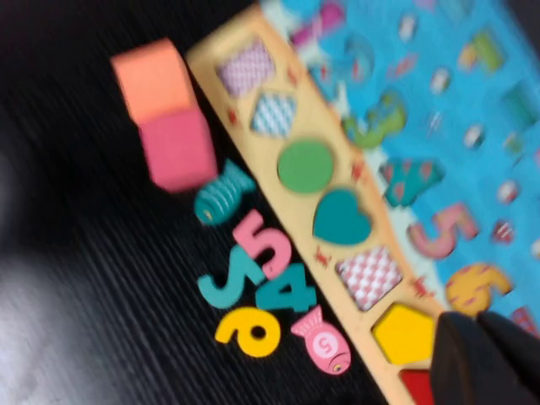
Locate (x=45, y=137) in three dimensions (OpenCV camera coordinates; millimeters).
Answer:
(-147, -48, 347)

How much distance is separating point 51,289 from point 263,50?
0.699 ft

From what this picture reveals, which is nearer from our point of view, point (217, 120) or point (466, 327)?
point (466, 327)

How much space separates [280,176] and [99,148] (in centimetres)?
12.3

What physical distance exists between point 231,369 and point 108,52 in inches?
8.97

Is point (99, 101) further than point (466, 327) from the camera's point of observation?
Yes

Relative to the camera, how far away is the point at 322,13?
34.5cm

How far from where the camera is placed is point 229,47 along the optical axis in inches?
13.61

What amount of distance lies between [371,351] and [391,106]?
0.524 ft

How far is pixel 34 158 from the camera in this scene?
34.6 cm

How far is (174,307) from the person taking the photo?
1.098 feet

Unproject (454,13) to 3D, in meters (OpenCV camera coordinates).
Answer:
(0.127, -0.130, 0.342)

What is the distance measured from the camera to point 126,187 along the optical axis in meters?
0.34

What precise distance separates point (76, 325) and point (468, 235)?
26.1 centimetres

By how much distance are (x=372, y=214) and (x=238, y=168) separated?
93 mm

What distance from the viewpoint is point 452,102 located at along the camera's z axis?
33.7cm

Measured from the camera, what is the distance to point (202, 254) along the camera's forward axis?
33.6 cm

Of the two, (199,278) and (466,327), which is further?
(199,278)

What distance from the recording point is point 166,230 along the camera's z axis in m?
0.34

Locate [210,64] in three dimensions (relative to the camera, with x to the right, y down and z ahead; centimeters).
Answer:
(-3.6, -9.7, 34.6)

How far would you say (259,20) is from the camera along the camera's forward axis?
1.135ft
